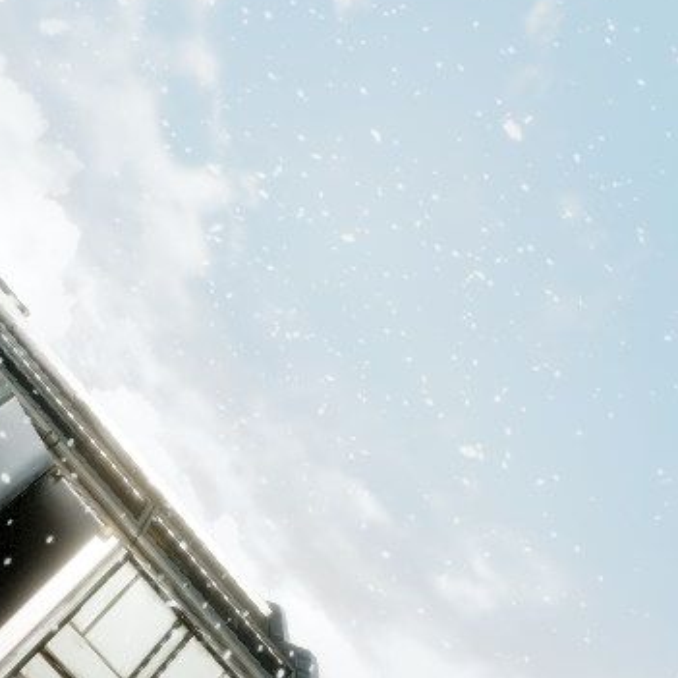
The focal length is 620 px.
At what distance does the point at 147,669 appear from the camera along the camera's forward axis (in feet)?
24.4

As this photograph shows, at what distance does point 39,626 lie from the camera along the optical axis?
6942 millimetres

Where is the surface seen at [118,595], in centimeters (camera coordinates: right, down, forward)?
(-281, 325, 744)

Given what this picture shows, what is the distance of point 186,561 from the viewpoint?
994 cm

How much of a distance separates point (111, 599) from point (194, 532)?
3.79 metres

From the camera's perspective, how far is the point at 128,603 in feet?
24.6

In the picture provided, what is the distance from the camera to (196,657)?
7829mm

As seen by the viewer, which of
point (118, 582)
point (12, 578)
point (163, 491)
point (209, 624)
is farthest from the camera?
point (163, 491)

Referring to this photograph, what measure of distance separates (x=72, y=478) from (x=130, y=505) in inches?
199

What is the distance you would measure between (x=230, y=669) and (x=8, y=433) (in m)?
4.29

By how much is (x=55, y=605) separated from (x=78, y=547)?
0.71 metres

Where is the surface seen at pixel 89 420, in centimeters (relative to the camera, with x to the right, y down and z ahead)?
(-439, 143, 1022)

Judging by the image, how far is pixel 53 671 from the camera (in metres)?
6.80

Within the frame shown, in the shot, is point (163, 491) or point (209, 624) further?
point (163, 491)

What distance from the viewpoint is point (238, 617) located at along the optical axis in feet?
32.9

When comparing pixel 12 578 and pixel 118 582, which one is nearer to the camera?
pixel 12 578

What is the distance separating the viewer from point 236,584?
11.3m

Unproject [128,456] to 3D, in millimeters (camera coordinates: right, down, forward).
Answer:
(-3853, 2141, 10683)

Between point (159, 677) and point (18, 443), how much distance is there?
136 inches

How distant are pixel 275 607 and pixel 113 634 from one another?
515 cm

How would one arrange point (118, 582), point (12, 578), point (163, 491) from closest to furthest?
point (12, 578), point (118, 582), point (163, 491)

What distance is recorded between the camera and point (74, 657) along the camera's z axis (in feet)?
22.8

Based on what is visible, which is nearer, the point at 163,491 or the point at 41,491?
the point at 41,491
